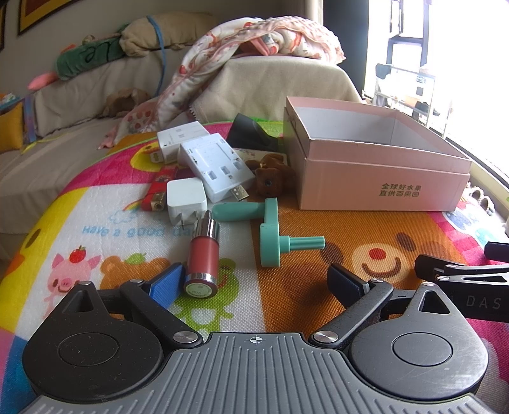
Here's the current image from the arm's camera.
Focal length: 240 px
The horizontal direction the small brown bear toy must move in the image to reach the open pink cardboard box @ (381,184) is right.
To place the red lighter at the teal crank handle, the robot would have to move it horizontally to the right in the image.
In the frame, the small brown bear toy relative to the white charger cube @ (186,200) is on the right.
For the red lipstick tube versus the open pink cardboard box @ (381,184) in the camera frame, the vertical direction is down.
The position of the white charger cube @ (186,200), relative to the red lipstick tube @ (203,254) in the camera's left/right, up/down and forward/back directions, is 24 millimetres left, 37 millimetres up and 45 millimetres forward.
